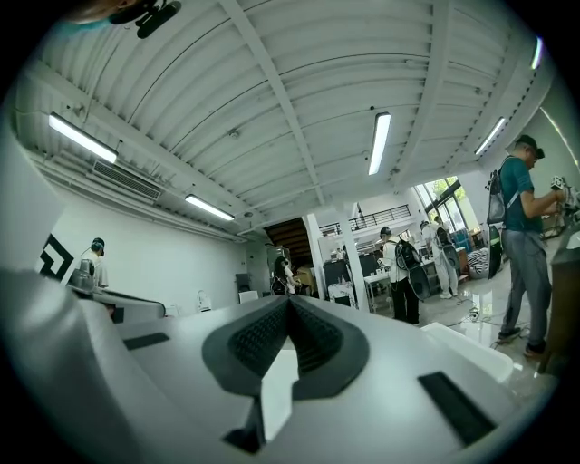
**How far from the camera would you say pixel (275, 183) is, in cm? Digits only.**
256.9

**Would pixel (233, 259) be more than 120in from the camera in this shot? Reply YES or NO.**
YES.

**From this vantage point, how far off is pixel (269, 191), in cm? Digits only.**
280.0

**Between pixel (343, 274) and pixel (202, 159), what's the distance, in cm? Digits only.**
346.1

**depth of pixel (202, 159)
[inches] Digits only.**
66.1

